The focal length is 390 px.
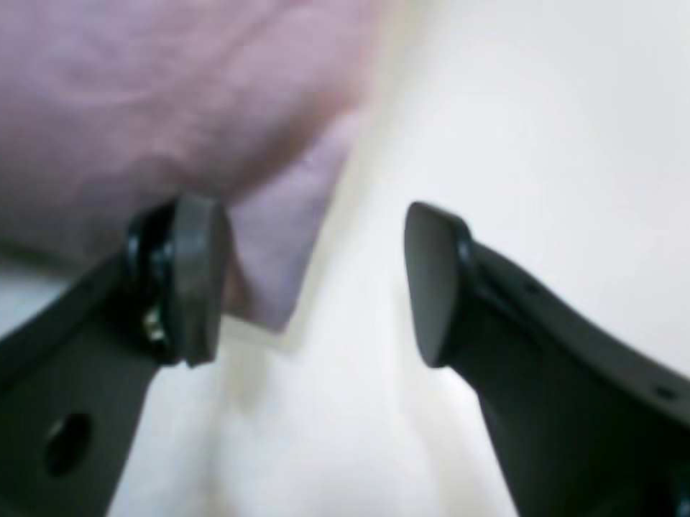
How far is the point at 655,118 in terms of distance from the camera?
6.20 inches

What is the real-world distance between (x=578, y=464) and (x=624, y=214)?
0.418 ft

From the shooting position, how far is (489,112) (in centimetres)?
14.5

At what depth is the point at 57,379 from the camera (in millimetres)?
58

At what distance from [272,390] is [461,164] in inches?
4.27

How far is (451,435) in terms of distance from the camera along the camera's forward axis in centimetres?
16.0

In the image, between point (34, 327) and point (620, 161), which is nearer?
point (34, 327)

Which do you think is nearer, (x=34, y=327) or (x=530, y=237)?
(x=34, y=327)

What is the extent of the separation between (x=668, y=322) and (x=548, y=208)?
0.235 feet

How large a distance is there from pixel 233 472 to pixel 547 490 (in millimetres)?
118

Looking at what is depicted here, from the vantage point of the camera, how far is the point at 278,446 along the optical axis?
0.493 feet

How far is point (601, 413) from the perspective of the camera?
59mm

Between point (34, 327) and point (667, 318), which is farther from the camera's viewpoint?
point (667, 318)

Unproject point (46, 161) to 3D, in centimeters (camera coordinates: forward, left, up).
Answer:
(11.5, 9.3, 3.0)

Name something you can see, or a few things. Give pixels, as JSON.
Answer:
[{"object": "shirt", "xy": [69, 107]}]

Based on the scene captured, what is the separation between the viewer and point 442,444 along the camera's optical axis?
0.526ft

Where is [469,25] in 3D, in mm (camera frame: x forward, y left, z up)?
(140, -43, 81)

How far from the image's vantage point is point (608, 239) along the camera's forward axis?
0.519ft
